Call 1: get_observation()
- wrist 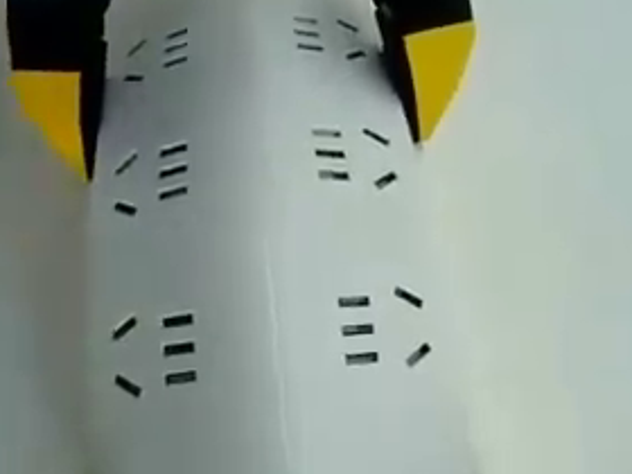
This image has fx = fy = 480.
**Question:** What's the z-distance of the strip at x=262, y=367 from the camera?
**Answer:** Its depth is about 9.8 cm.

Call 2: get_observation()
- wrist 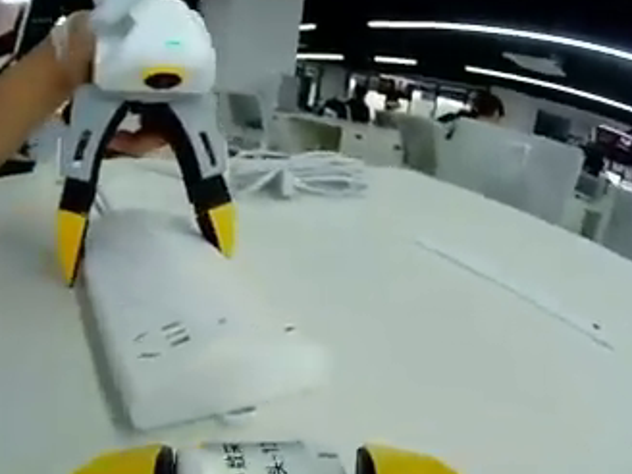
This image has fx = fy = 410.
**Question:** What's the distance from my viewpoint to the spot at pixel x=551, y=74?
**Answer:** Roughly 420.6 cm from the viewpoint.

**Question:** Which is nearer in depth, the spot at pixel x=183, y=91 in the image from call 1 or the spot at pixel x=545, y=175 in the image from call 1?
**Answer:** The spot at pixel x=183, y=91 in the image from call 1 is closer to the camera.

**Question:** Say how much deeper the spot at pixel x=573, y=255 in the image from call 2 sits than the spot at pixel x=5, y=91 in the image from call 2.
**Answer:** by 32.2 cm

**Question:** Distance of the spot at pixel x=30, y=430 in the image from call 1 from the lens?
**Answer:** The spot at pixel x=30, y=430 in the image from call 1 sits about 11.6 cm away.

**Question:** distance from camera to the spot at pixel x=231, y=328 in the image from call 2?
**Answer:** About 16.7 cm.

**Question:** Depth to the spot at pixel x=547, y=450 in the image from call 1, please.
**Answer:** It's roughly 12.1 cm from the lens.

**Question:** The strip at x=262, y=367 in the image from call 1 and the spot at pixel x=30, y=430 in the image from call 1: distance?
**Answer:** ~8.2 cm

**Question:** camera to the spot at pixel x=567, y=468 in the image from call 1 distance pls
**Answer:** Roughly 11.9 cm.

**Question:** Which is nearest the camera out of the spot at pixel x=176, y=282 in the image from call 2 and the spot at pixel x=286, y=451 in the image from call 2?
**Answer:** The spot at pixel x=286, y=451 in the image from call 2 is closest.

